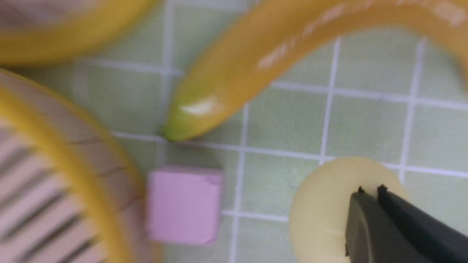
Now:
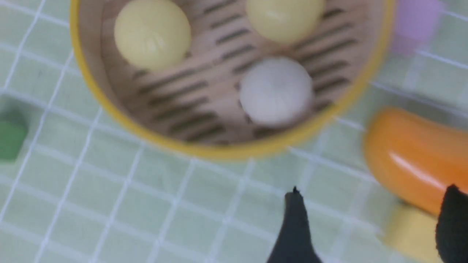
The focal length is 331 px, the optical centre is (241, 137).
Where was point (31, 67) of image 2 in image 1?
out of view
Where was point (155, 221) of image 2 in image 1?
out of view
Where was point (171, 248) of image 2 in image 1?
out of view
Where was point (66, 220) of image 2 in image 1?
out of view
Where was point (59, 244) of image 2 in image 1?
out of view
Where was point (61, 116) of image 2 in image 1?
out of view
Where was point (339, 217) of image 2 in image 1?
out of view
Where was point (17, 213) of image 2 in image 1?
out of view
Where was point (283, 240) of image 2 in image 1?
on the gripper
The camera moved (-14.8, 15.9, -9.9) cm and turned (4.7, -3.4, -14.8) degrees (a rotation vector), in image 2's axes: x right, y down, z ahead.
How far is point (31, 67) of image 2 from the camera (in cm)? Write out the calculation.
Same point in image 1: out of view, so can't triangulate
Depth by eye ≈ 36.1 cm
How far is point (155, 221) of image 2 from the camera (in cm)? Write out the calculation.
Same point in image 1: out of view, so can't triangulate
Depth by eye ≈ 33.1 cm
